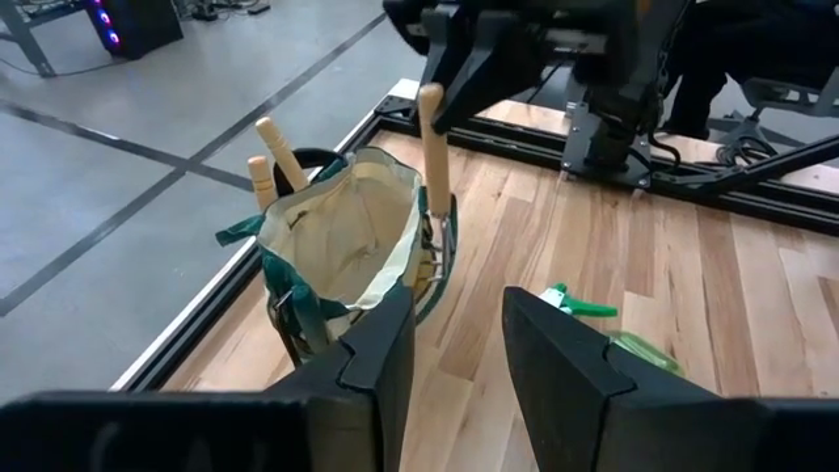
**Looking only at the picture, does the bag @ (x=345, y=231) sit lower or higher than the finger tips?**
higher

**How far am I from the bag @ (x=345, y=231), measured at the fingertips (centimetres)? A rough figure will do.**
38

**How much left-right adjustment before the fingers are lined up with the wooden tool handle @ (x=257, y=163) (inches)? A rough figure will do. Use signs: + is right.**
-6

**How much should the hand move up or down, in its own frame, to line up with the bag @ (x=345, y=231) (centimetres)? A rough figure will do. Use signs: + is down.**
10

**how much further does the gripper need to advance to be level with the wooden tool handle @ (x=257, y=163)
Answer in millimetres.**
274

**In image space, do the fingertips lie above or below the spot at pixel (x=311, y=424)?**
above

